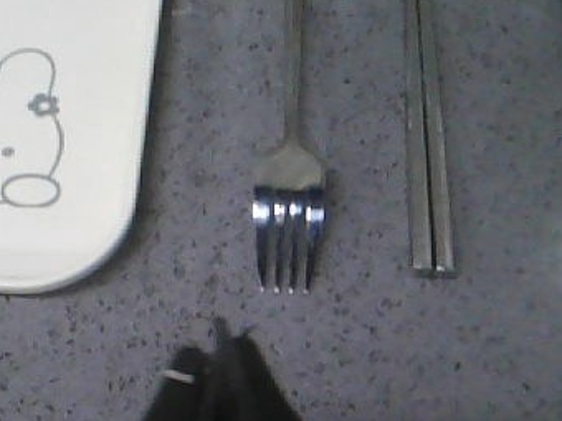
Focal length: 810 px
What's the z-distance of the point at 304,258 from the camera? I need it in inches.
10.7 inches
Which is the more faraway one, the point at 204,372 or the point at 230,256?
The point at 230,256
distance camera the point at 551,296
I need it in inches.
10.7 inches
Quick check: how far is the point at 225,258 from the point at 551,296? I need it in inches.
4.1 inches
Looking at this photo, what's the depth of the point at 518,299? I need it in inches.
10.6 inches
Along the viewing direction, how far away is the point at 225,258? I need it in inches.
10.7 inches
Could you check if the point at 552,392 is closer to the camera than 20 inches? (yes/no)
Yes
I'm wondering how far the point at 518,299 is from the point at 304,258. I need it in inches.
2.7 inches
